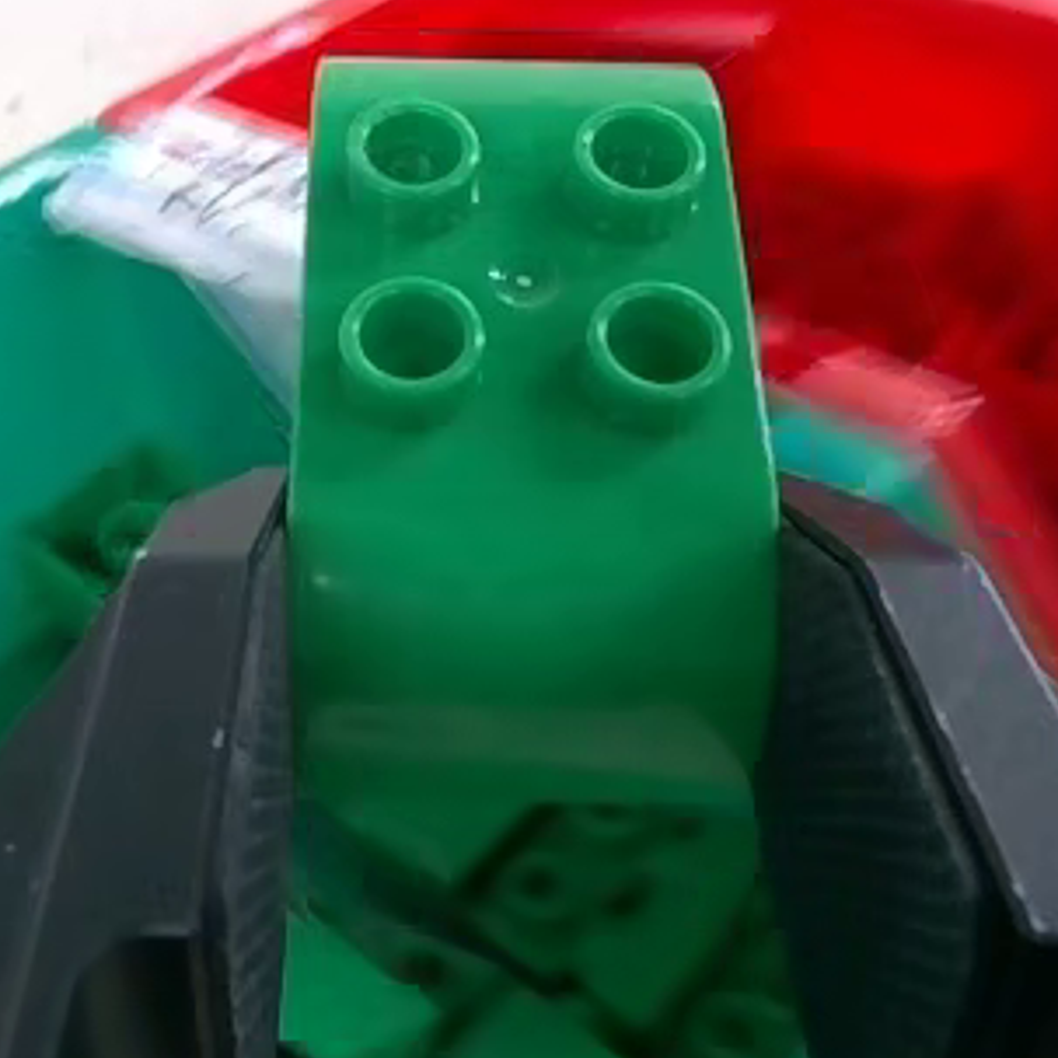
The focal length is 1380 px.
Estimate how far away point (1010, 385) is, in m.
0.219
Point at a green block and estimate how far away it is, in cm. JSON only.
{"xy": [532, 497], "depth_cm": 8.8}
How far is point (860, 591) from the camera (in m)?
0.075
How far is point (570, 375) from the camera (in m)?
0.092
